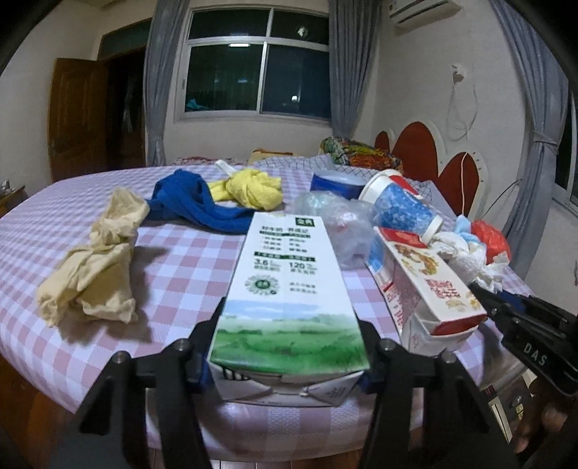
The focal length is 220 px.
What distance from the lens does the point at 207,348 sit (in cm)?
7.6

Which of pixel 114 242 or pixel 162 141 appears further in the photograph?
pixel 162 141

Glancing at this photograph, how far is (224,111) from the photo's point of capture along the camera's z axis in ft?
6.319

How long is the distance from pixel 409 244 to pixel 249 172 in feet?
0.689

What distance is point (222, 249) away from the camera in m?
0.193

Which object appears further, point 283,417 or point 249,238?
point 249,238

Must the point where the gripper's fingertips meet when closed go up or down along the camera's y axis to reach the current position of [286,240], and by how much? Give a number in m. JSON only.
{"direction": "up", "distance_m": 0.037}

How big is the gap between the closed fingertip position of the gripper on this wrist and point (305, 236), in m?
0.044

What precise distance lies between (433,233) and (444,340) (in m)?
0.114

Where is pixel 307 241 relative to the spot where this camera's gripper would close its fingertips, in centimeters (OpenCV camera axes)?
(1.6, -3.7, 0.6)

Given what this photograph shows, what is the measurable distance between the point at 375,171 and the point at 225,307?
160.9cm

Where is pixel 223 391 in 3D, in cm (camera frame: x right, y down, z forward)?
(-2.4, 6.0, 7.3)

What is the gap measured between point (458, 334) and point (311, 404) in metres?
0.095

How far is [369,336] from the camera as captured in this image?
0.272 ft

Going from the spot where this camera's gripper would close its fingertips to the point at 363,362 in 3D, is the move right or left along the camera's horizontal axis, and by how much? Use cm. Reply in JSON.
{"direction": "right", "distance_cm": 2.9}

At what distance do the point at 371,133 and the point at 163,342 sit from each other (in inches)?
100.28

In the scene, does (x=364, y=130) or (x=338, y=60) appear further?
(x=364, y=130)

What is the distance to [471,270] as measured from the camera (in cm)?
13.3

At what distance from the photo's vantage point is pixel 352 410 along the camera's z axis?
82 mm

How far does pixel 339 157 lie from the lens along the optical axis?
1.603 m

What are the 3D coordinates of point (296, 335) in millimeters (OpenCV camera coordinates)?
(5, 33, 76)

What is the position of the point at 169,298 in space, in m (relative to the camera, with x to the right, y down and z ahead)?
(-0.077, 0.037, 0.133)

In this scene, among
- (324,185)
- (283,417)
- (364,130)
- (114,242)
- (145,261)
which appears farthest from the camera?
(364,130)

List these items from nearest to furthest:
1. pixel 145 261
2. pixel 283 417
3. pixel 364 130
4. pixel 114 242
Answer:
pixel 283 417 < pixel 114 242 < pixel 145 261 < pixel 364 130

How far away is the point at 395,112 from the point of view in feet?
5.191

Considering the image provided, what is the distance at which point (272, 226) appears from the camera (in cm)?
15.0

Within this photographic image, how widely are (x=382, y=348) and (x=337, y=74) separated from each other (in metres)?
2.455
